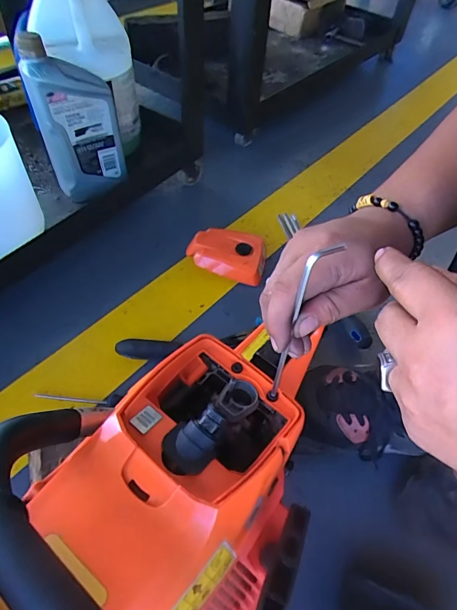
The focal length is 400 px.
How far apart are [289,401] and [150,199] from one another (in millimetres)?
498

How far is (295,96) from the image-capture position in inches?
35.42

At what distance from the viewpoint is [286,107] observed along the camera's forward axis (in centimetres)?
89.7

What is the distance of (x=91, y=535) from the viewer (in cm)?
23.2

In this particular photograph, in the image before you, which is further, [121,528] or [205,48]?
[205,48]

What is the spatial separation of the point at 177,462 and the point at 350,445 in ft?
0.891

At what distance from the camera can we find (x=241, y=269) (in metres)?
0.649

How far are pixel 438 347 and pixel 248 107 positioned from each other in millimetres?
755

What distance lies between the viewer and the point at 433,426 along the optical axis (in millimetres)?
185

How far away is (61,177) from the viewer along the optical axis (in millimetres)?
619

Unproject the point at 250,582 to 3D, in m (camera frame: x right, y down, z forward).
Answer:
(0.016, 0.200, 0.286)

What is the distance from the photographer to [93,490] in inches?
9.61

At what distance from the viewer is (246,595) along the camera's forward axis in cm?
28.2

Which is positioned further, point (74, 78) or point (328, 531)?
point (74, 78)

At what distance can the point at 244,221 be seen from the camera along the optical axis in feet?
2.450

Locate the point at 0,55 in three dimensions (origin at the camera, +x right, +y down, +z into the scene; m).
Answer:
(-0.590, -0.644, 1.029)

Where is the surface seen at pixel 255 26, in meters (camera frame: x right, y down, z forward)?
(0.045, -0.467, 0.667)

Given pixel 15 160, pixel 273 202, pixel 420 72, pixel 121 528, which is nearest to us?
pixel 121 528

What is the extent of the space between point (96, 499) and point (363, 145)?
36.61 inches

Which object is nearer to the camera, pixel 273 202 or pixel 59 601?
pixel 59 601

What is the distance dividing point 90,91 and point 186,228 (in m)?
0.275

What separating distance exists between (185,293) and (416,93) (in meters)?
0.935

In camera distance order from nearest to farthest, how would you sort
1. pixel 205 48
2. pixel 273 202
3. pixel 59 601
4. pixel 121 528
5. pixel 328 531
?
pixel 59 601
pixel 121 528
pixel 328 531
pixel 273 202
pixel 205 48
